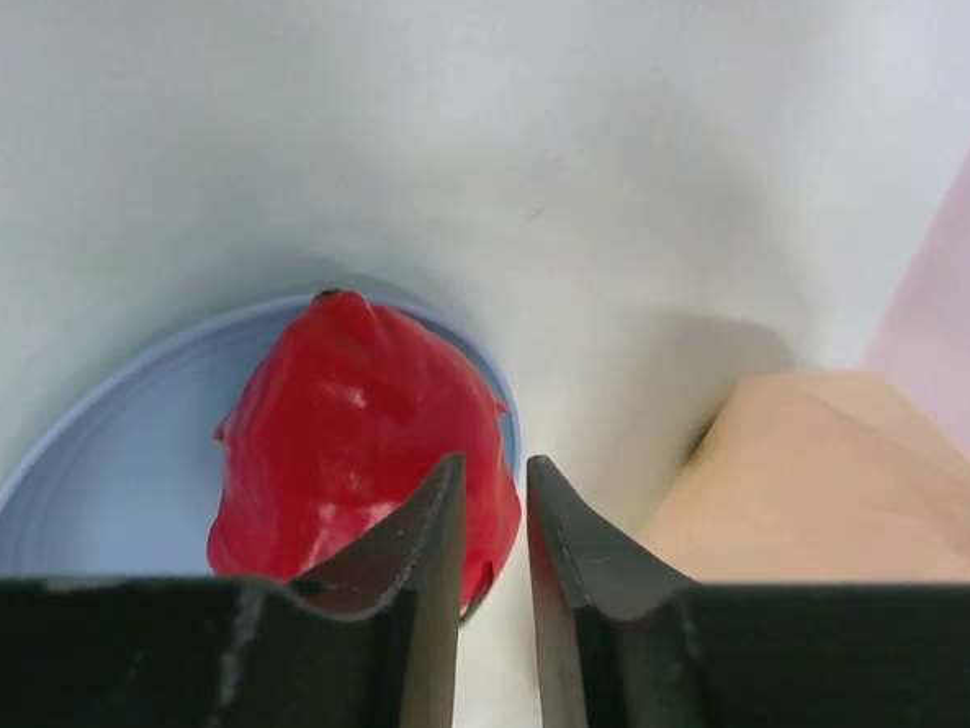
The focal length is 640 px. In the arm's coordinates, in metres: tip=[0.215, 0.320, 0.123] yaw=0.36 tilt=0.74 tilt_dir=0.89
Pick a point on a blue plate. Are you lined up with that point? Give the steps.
Blue plate: pixel (112, 494)
Going straight down, the gripper lands at: (440, 419)
Offset right in the image ≈ -0.075 m
Offset up in the image ≈ -0.041 m
Image right, in the arm's axes = (cos(yaw), sin(yaw)) = (cos(0.36), sin(0.36)) = (0.936, 0.352)
Image up, in the arm's axes = (-sin(yaw), cos(yaw)) = (-0.352, 0.936)
Move = offset right × image right + offset up × image up = -0.075 × (0.936, 0.352) + (-0.041) × (-0.352, 0.936) = (-0.056, -0.065) m
Target = tip + move = (0.215, 0.320) + (-0.056, -0.065) = (0.159, 0.255) m
Distance to move = √((-0.056)² + (-0.065)²) = 0.086 m
Lined up (within 0.02 m)? 0.086 ≥ 0.02, so no
